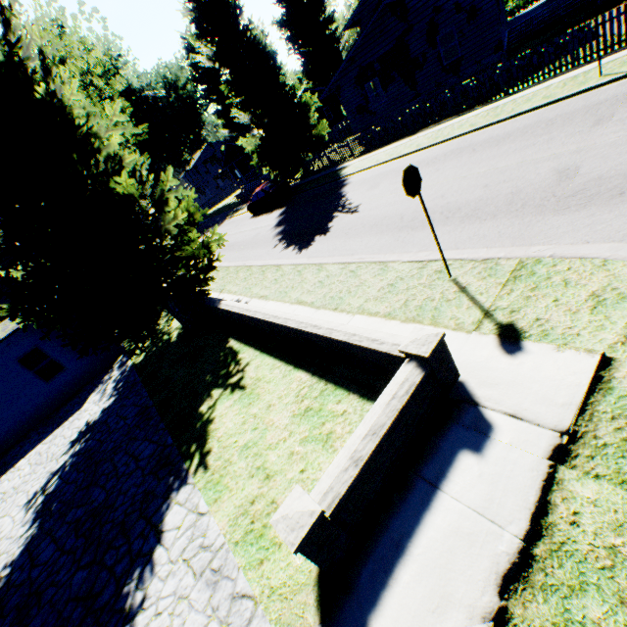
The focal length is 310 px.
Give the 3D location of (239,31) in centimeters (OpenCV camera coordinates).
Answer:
(-497, -1892, 2106)

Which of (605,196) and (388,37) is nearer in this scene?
(605,196)

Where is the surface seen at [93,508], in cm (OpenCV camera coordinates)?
(-472, 419, 672)

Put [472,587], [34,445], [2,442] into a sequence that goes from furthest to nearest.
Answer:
1. [2,442]
2. [34,445]
3. [472,587]

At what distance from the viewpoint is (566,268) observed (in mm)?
4895

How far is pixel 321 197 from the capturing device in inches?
722

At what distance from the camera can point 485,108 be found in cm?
1431

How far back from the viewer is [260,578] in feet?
12.6

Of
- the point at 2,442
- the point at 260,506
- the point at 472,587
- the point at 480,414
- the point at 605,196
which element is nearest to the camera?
the point at 472,587

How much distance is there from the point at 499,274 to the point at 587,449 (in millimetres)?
3273

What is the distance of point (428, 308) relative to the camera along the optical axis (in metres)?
5.88

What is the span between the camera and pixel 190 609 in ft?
13.1

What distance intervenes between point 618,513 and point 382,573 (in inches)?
85.2

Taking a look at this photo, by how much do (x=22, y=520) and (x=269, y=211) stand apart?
21.3 meters

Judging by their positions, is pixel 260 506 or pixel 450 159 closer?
pixel 260 506

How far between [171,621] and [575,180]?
10.4 meters

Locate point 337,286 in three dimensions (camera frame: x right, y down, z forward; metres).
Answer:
(0.65, -0.73, 8.47)

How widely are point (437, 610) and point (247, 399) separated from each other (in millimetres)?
4875

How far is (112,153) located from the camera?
988cm

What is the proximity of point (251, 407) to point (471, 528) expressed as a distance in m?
4.52

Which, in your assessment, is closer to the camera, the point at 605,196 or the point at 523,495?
the point at 523,495

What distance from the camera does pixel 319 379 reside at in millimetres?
6105

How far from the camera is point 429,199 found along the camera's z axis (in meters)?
9.97
